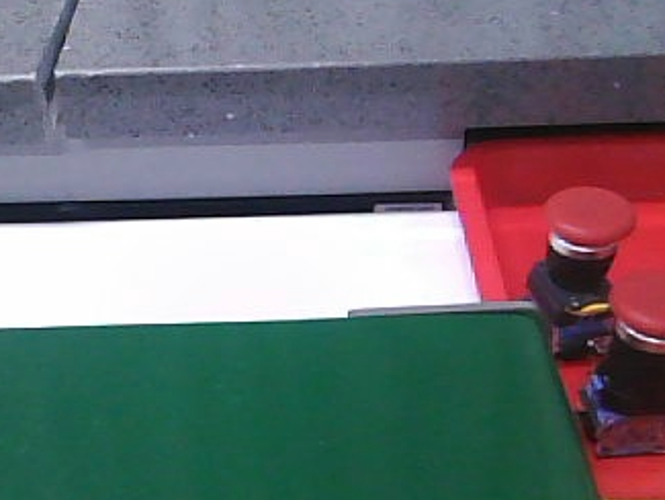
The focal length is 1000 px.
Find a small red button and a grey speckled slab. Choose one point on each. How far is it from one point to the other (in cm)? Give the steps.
Small red button: pixel (586, 214), depth ≈ 43.3 cm
Grey speckled slab: pixel (242, 17), depth ≈ 55.6 cm
Gap across the image ≈ 19.1 cm
Depth gap = 55.6 - 43.3 = 12.3 cm
Total distance = sqrt(gap across the image^2 + depth gap^2) = sqrt(19.1^2 + 12.3^2) = 22.7 cm
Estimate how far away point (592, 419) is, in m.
0.429
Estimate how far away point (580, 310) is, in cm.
44.7
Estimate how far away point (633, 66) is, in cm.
50.3
